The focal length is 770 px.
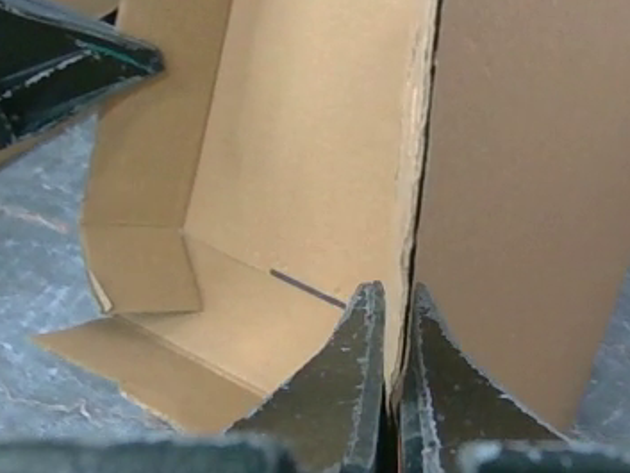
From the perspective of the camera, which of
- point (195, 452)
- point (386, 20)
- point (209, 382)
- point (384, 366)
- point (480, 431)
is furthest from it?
point (209, 382)

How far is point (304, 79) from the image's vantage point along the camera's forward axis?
1.244 ft

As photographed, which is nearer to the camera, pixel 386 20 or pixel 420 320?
pixel 420 320

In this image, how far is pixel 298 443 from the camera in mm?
76

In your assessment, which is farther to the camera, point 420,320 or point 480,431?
point 420,320

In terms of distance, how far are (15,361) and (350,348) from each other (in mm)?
413

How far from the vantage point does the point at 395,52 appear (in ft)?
1.134

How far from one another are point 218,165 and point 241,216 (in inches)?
1.21

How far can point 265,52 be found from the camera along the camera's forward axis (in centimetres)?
39.1

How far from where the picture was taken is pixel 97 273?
0.400 meters

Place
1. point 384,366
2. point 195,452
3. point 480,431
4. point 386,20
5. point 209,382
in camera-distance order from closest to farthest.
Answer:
1. point 195,452
2. point 480,431
3. point 384,366
4. point 386,20
5. point 209,382

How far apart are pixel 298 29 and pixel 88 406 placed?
23.1 cm

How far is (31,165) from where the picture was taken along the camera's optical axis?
0.625 m

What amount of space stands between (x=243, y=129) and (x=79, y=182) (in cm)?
22.8

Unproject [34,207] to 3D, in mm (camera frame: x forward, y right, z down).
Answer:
(582, -200, -21)

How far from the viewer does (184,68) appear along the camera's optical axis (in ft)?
1.314

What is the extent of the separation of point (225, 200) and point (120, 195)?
0.054 metres

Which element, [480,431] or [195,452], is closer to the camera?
[195,452]

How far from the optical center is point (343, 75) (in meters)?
0.365

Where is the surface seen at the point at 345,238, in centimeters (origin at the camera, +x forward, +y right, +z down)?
(38.0, 1.6, 0.1)

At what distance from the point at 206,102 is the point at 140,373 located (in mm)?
144

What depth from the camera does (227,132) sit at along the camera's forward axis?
1.358 ft

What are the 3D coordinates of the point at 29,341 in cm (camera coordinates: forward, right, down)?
(48.4, -16.8, 6.3)
